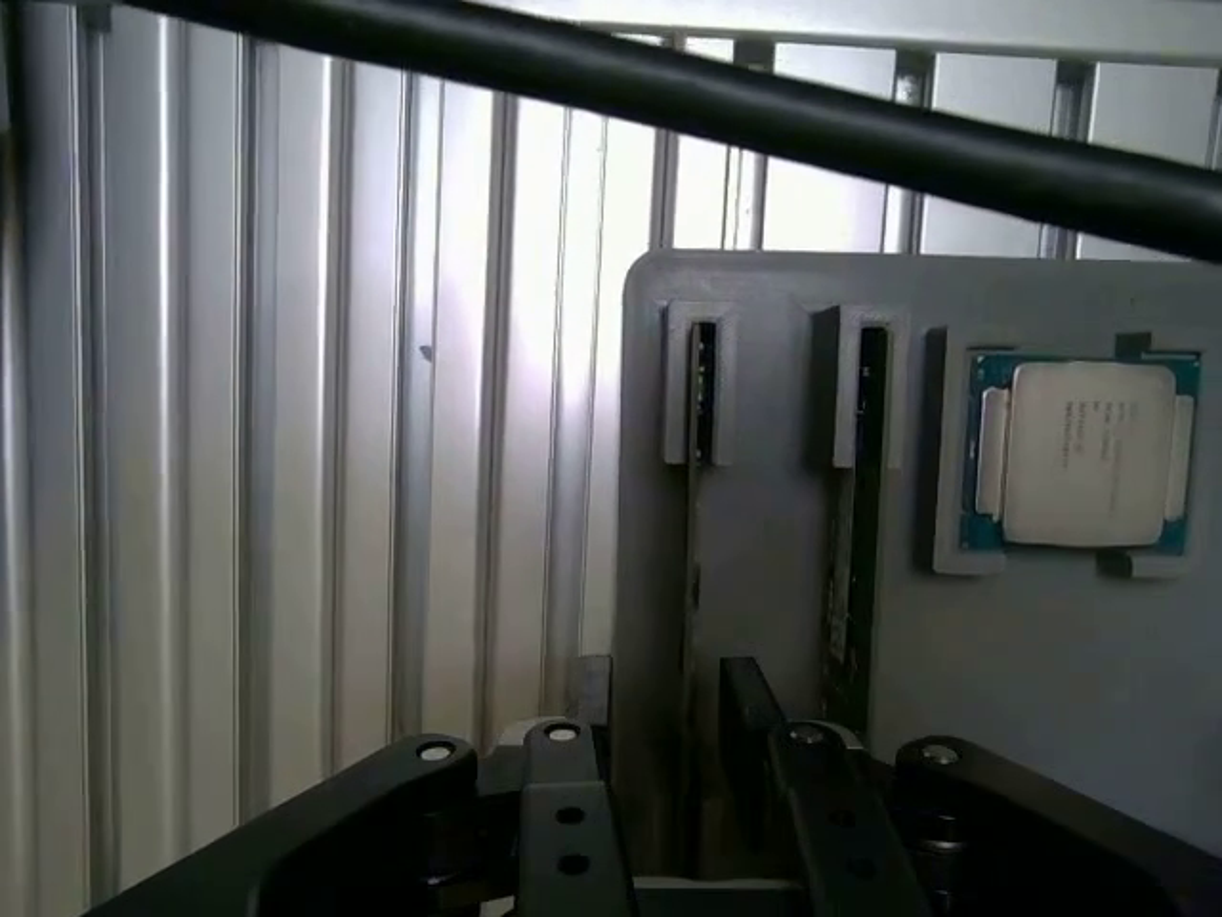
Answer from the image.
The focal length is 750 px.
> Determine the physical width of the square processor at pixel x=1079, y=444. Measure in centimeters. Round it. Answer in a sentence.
The square processor at pixel x=1079, y=444 is roughly 5 cm across.
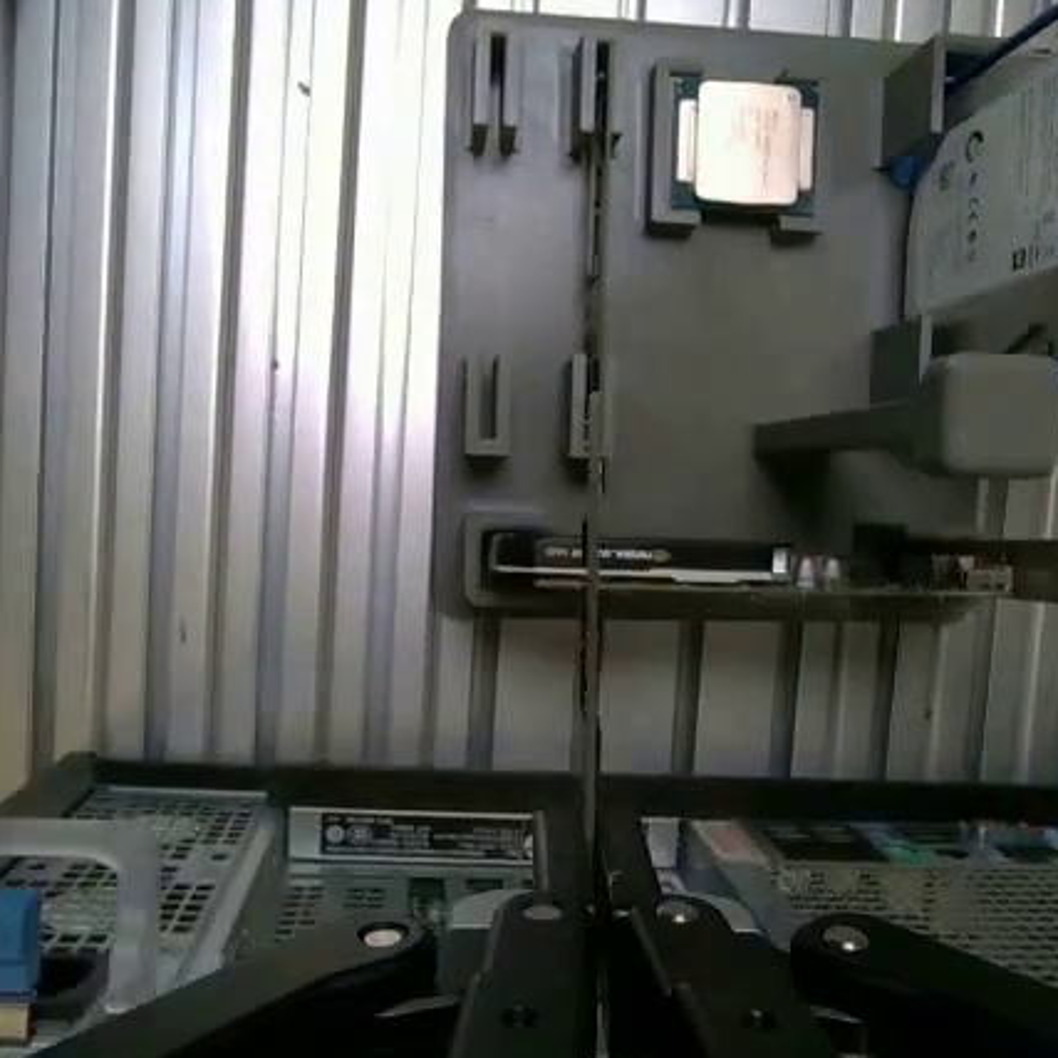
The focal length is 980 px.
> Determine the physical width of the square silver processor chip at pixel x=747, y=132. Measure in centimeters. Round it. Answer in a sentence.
The square silver processor chip at pixel x=747, y=132 is roughly 5 cm across.
